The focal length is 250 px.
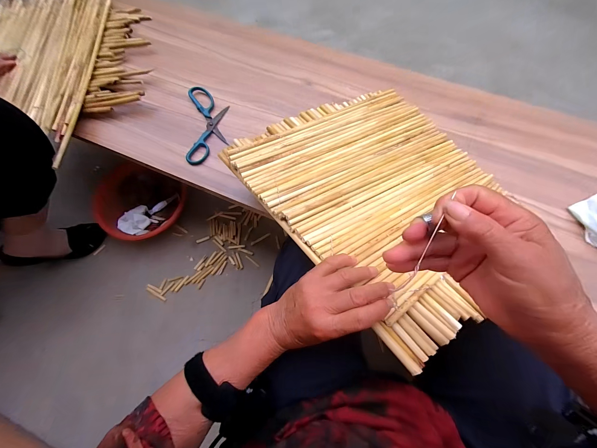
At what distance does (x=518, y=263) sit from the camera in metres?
0.16

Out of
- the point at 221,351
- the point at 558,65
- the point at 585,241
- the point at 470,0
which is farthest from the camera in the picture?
the point at 470,0

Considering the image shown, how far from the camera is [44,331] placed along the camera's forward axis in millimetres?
719

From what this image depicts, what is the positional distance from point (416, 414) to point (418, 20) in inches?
54.60

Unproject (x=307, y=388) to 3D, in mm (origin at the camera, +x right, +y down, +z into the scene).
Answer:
(12, 224, 344)

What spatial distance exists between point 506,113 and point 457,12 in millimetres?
870

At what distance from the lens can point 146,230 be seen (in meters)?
0.76

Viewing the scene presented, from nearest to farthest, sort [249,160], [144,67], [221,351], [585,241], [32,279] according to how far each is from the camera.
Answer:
[221,351], [249,160], [585,241], [144,67], [32,279]

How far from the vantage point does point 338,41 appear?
100.0cm

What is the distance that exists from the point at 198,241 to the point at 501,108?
864 millimetres

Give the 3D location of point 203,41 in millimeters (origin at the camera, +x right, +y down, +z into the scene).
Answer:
(-247, -473, 655)

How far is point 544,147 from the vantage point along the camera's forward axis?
1.790 feet

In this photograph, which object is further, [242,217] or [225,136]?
[242,217]

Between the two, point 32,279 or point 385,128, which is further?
point 32,279

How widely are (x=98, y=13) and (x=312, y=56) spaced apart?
564 mm

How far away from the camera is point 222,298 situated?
73.2cm

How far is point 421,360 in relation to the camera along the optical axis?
9.78 inches

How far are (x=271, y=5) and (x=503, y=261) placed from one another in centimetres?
128.7

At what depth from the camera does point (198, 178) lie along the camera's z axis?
1.814 ft

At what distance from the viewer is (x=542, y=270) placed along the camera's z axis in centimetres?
15.6

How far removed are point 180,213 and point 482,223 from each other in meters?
0.78

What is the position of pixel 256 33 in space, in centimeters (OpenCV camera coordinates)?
(-11.2, -50.3, 66.9)

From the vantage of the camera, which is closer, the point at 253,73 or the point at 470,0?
the point at 253,73
